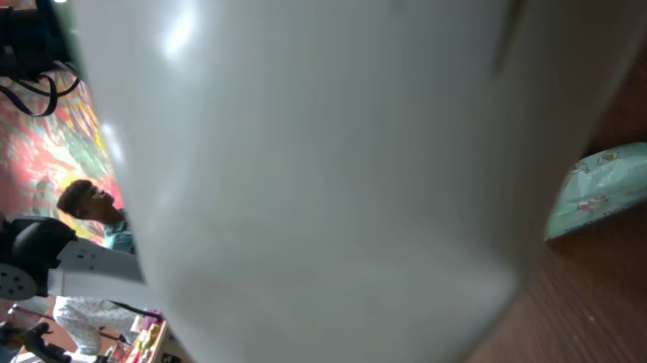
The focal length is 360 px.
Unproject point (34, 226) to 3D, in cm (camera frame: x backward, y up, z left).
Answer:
(-44.5, -5.8, 37.2)

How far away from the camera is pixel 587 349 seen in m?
0.245

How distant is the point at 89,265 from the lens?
1.457 feet

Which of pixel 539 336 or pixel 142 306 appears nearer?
pixel 539 336

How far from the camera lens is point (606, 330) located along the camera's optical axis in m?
0.242

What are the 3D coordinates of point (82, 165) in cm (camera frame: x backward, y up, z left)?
(-324.1, 15.4, 224.3)

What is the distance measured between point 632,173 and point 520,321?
141mm

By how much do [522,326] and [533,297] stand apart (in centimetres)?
2.5

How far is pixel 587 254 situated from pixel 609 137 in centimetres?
10.8

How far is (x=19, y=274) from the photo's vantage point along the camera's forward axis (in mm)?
409

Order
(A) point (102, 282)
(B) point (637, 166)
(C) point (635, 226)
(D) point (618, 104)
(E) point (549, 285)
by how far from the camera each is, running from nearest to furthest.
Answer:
1. (B) point (637, 166)
2. (C) point (635, 226)
3. (E) point (549, 285)
4. (D) point (618, 104)
5. (A) point (102, 282)

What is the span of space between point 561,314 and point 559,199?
8.7cm

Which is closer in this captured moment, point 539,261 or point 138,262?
point 539,261

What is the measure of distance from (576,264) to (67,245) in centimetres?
55.8

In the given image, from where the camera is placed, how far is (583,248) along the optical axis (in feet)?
0.917

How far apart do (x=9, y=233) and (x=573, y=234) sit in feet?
2.007

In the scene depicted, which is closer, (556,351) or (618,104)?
(556,351)

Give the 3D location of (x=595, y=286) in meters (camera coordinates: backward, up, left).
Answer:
(-0.260, -0.076, -0.197)

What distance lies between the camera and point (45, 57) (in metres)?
0.318

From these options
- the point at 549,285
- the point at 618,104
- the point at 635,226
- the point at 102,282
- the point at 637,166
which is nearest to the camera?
the point at 637,166

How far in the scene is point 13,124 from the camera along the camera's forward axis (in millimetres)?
3066

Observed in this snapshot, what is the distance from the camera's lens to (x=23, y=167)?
3296mm

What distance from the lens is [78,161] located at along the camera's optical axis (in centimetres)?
323.1
